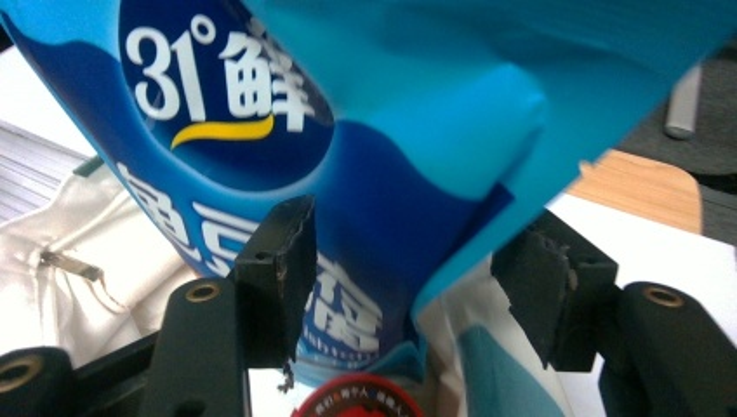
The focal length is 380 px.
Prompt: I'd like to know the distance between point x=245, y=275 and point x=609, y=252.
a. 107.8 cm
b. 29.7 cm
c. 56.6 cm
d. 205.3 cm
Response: b.

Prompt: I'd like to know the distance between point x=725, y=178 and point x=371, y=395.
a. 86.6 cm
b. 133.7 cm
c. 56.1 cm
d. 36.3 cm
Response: b.

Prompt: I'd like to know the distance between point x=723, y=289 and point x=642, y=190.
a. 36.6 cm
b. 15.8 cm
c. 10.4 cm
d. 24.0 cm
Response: c.

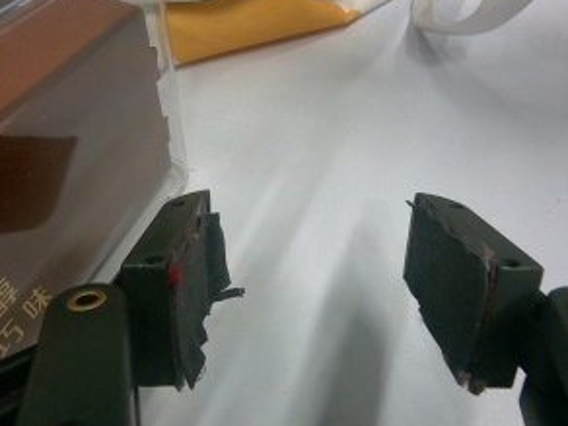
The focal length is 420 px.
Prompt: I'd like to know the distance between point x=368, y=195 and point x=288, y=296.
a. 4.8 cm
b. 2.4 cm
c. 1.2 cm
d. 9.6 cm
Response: a.

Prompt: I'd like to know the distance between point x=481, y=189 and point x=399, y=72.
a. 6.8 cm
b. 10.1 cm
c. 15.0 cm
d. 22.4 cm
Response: a.

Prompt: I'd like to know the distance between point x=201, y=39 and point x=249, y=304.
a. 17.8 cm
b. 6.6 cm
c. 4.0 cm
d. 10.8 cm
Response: d.

